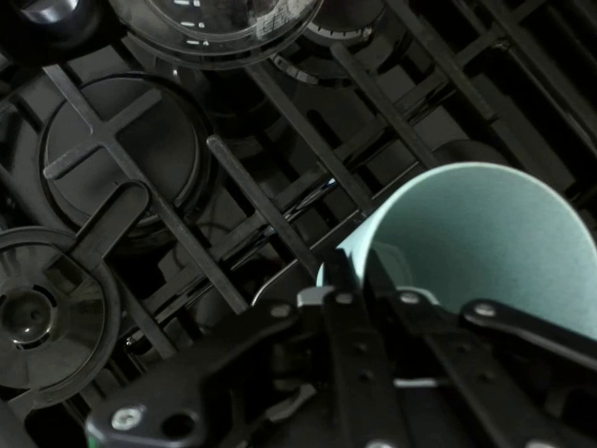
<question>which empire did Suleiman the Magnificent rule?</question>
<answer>the Ottoman Empire</answer>
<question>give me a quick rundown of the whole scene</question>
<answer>A black gripper reaches in from the bottom edge with its fingers at the rim of a pale teal cup-like object. Behind it is a dark surface of black bars and round black parts, with a clear glass or plastic item at the top. The lighting is dim and most of the background is black or dark grey.</answer>
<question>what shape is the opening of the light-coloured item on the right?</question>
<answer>It's round, and looks like an oval from this angle.</answer>
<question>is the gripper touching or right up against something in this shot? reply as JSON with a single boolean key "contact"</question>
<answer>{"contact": true}</answer>
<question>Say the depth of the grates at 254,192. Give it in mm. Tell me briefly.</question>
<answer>283 millimeters or so.</answer>
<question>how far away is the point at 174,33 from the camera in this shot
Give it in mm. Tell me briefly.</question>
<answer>Its depth is about 252 millimeters.</answer>
